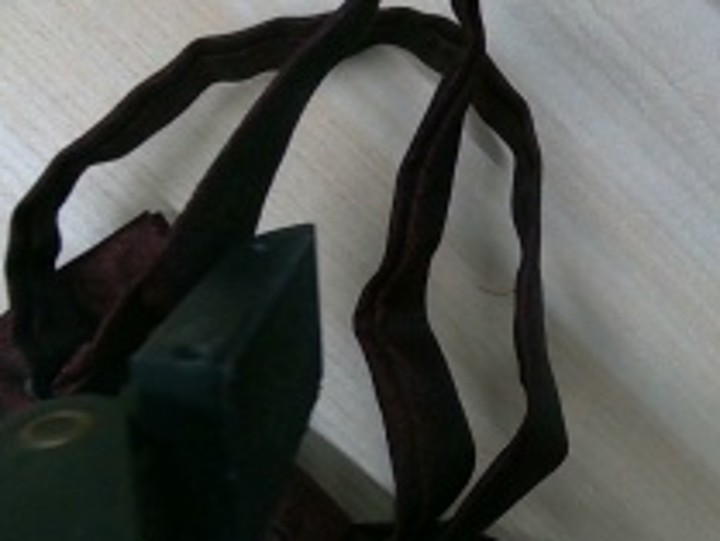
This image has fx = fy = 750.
What's the range from the camera to the spot at pixel (466,91)?
Answer: 13.6 cm
What's the range from the camera to the strap located at (435,335)?
Answer: 14.2 cm
What's the range from the camera to the spot at pixel (22,377)?
Answer: 12.2 cm
What's the range from the camera to the spot at pixel (308,442)?
Answer: 14.5 cm
What's the range from the camera to the spot at pixel (77,304)?
Answer: 13.8 cm
What's the range from the camera to the spot at pixel (153,384)?
Answer: 6.9 cm
what's the real distance the strap located at (435,335) to the spot at pixel (153,384)
Answer: 8.0 cm
Range to the spot at pixel (136,94)?
Answer: 14.3 cm
